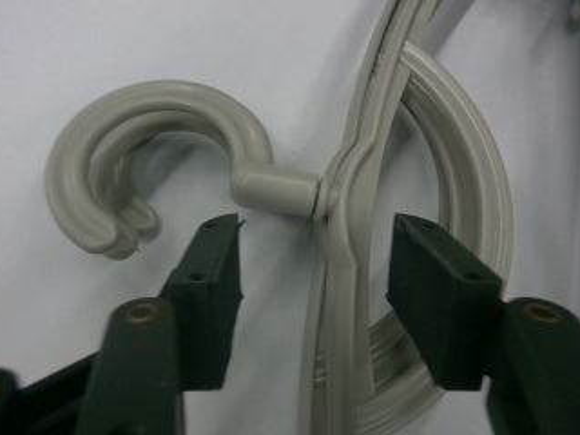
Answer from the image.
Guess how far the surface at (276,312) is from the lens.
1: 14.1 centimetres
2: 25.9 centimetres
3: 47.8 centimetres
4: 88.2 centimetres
1
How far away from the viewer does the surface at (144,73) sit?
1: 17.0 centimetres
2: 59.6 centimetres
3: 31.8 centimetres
1
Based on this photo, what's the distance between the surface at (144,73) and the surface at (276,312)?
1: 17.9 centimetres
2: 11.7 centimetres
2
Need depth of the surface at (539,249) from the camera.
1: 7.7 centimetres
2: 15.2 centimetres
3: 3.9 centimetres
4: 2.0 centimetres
2
